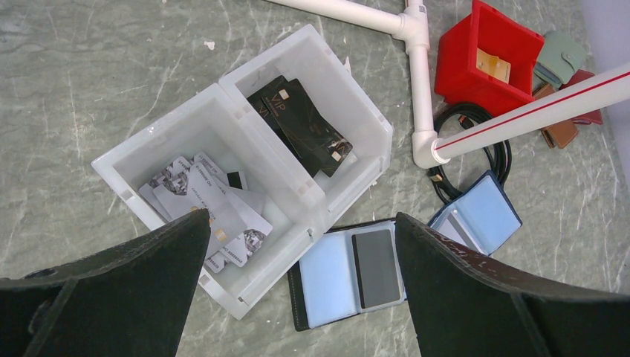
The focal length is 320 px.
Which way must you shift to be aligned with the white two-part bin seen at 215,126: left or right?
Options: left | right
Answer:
left
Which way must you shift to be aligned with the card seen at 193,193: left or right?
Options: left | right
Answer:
left
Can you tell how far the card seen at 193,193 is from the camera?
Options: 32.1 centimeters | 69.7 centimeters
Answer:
32.1 centimeters
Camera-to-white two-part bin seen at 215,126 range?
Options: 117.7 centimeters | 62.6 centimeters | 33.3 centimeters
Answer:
33.3 centimeters
